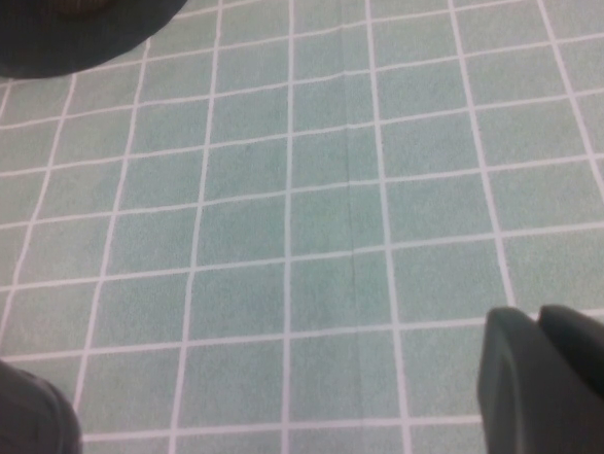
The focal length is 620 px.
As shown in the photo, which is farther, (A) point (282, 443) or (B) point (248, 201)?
(B) point (248, 201)

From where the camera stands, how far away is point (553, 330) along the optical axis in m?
0.104

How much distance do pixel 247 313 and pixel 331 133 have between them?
114 millimetres

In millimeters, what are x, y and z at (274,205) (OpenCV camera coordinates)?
(-15, -11, 328)

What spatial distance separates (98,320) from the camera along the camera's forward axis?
1.020ft

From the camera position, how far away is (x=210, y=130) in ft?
1.206

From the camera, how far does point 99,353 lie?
300 millimetres

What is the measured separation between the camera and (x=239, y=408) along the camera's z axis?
27.1cm

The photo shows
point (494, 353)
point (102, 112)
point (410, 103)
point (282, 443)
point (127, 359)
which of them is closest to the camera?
point (494, 353)

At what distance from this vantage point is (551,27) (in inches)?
13.97

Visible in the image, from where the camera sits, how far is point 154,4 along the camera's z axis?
0.432m

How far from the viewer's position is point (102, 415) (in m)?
0.283

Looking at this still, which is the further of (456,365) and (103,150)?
(103,150)

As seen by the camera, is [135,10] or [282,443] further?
[135,10]

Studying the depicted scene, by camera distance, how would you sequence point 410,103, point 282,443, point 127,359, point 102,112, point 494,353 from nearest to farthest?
1. point 494,353
2. point 282,443
3. point 127,359
4. point 410,103
5. point 102,112

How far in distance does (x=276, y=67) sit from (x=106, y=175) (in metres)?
0.121

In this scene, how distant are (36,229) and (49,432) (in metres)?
0.131

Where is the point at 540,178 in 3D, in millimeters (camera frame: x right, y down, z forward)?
(114, -23, 303)

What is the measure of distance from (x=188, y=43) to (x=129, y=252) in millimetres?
159

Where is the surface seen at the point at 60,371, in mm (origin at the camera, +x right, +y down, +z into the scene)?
(-116, 69, 300)

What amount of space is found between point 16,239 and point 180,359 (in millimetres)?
132

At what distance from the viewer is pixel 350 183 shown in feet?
1.065

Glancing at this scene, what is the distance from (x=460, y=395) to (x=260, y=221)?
0.132 metres
